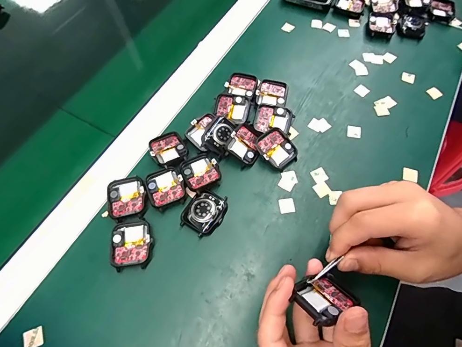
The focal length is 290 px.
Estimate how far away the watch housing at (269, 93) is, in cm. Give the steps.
Edges: (255, 92), (287, 92)
Physical size ≈ 4.1 cm
Apparent size = 287 - 255 = 32 px
Depth = focal length × physical size / apparent size = 290 × 4.1 / 32 = 37.2 cm
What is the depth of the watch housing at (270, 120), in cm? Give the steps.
Edges: (253, 119), (292, 119)
Physical size ≈ 4.7 cm
Apparent size = 292 - 253 = 39 px
Depth = focal length × physical size / apparent size = 290 × 4.7 / 39 = 34.9 cm
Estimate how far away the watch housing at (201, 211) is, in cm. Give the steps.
Edges: (225, 197), (200, 238)
Physical size ≈ 4.9 cm
Apparent size = √((225 - 200)² + (238 - 197)²) = 48 px
Depth = focal length × physical size / apparent size = 290 × 4.9 / 48 = 29.6 cm
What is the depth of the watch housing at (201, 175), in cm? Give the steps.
Edges: (183, 179), (219, 166)
Physical size ≈ 4.1 cm
Apparent size = √((219 - 183)² + (179 - 166)²) = 38 px
Depth = focal length × physical size / apparent size = 290 × 4.1 / 38 = 31.3 cm
